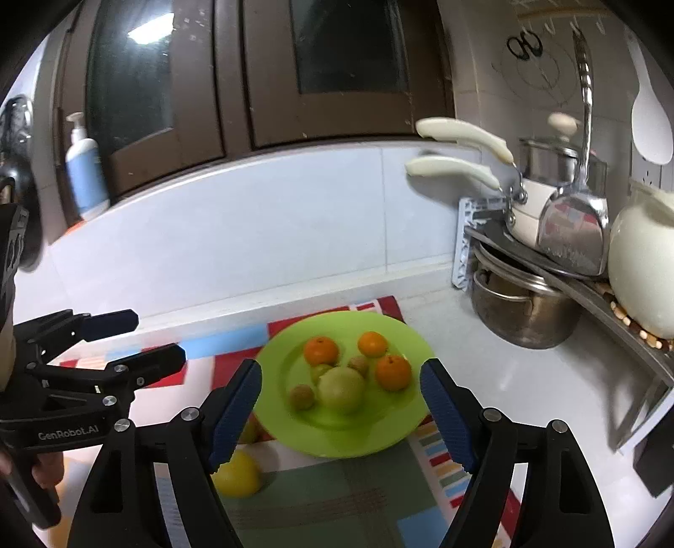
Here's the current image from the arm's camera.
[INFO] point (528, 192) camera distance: 9.7 inches
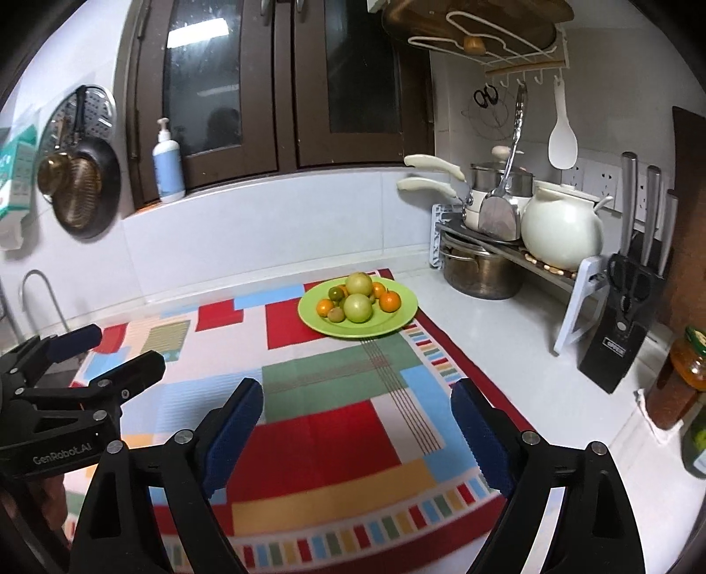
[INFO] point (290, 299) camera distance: 22.1 inches
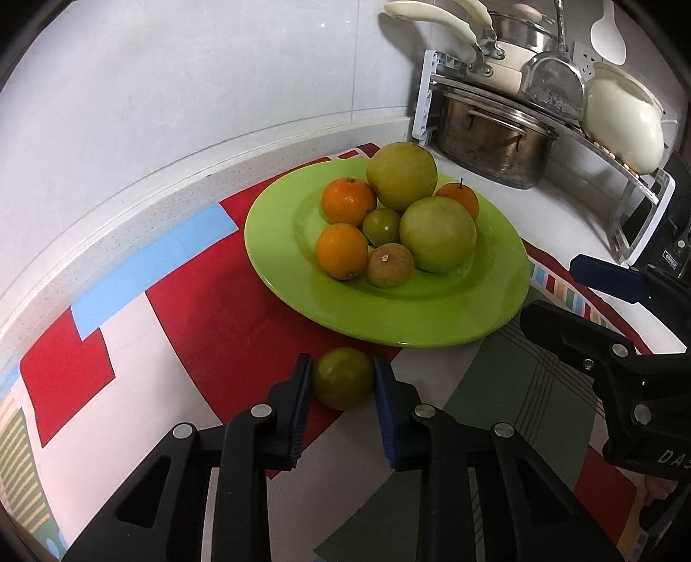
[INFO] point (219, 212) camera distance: 7.7 inches
